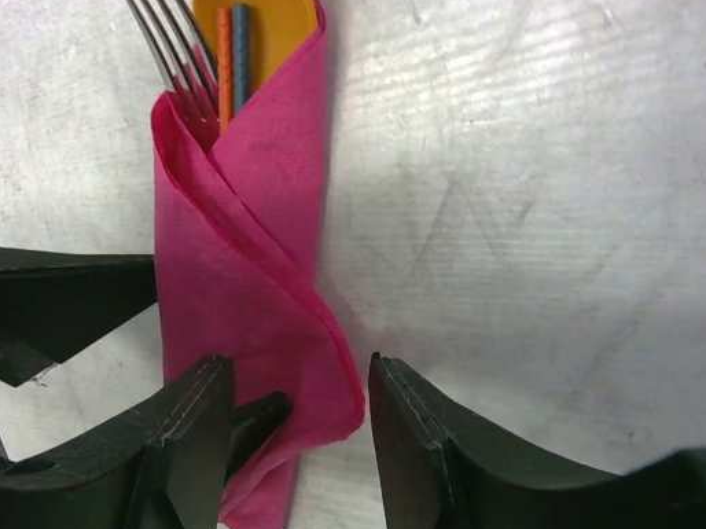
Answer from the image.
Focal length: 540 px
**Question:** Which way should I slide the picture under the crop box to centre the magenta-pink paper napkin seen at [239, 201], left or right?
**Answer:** Right.

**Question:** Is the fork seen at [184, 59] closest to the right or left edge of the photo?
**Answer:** Left.

